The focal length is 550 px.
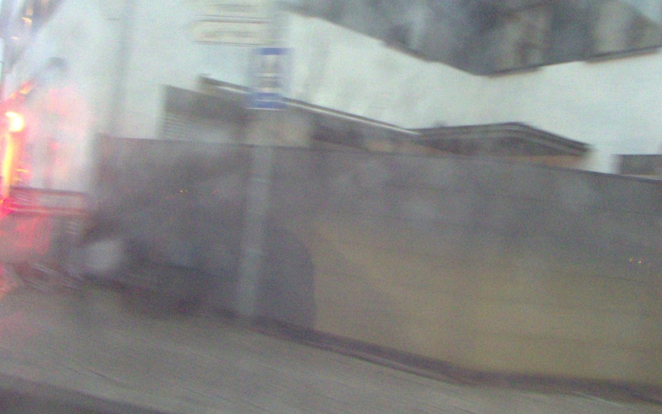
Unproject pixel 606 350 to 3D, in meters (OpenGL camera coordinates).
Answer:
(2.52, -1.27, -4.88)

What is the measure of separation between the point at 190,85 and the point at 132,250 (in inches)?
111

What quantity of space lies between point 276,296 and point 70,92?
5663mm

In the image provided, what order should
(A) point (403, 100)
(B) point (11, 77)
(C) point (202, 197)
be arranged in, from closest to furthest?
(C) point (202, 197) < (A) point (403, 100) < (B) point (11, 77)

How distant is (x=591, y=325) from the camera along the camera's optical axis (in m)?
4.88

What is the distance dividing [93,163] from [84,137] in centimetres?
54

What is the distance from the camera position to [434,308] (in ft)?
16.4

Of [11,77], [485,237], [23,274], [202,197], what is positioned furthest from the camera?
[11,77]

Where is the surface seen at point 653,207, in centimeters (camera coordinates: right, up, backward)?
(298, -1, -492)

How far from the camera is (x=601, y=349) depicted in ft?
16.1

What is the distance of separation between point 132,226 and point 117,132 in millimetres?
1450

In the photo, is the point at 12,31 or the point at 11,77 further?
the point at 12,31

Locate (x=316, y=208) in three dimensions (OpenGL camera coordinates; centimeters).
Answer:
(-15, -2, -574)

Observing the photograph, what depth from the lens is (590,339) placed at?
4.89 meters

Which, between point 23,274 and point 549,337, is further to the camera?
point 23,274

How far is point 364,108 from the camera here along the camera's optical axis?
34.2 ft

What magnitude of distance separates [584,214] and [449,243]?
124 centimetres

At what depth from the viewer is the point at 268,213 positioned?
6.00 meters

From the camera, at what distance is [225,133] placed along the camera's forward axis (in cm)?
894

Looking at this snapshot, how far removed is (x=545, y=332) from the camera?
15.9ft

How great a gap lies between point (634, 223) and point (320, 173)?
3.05m

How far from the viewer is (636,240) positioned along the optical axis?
4884 millimetres

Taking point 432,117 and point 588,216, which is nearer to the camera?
point 588,216
